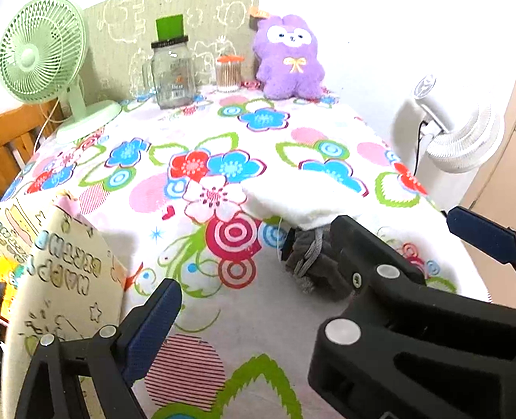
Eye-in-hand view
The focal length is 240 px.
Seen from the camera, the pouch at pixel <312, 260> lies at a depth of 15.6 centimeters.
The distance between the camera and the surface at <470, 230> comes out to 10.6 centimeters.
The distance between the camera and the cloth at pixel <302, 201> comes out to 17.3 centimeters.
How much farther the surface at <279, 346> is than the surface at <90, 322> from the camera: 3.4 centimeters.
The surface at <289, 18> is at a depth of 41.8 centimeters.
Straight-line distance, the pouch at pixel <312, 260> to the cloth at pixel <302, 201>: 4.3 centimeters.
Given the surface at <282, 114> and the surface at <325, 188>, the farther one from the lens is the surface at <282, 114>.
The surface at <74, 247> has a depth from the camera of 11.3 centimeters.
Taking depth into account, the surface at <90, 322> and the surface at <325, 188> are 20.1 centimeters apart.
